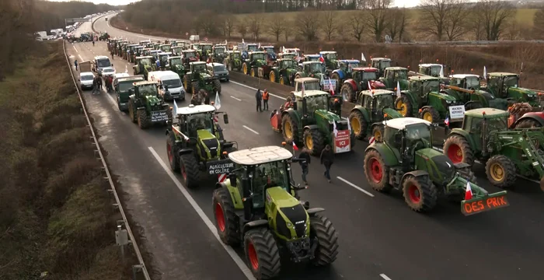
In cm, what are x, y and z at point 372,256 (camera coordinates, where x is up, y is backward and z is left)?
(-285, -1124, -247)

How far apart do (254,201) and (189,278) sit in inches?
90.0

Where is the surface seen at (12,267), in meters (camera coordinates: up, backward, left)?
(-3.65, -13.16, 7.44)

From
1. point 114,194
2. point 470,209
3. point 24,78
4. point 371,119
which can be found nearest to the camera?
point 470,209

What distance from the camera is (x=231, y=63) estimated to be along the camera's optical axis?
149ft

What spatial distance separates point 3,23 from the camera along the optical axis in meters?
43.6

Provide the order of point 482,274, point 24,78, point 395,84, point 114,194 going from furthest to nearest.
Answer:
1. point 24,78
2. point 395,84
3. point 114,194
4. point 482,274

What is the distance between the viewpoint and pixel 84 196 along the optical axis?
51.6ft

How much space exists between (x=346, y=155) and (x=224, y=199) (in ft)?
31.4

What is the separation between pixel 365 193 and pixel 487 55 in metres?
37.1

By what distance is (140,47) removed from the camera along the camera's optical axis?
57.2 meters

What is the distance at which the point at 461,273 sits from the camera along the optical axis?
10422mm

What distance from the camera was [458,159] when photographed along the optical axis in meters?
16.6

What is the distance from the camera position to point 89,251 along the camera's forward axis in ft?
39.5

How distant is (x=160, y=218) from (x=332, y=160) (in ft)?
20.8

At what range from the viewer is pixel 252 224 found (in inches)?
393

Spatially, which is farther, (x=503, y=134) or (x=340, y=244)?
(x=503, y=134)

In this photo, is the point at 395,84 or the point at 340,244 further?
the point at 395,84

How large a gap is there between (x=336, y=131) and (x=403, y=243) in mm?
7523

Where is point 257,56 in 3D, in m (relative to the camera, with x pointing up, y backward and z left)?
(7.73, -42.38, 1.33)

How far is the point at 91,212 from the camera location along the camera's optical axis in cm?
1436

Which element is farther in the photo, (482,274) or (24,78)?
(24,78)

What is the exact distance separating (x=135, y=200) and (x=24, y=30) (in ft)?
171
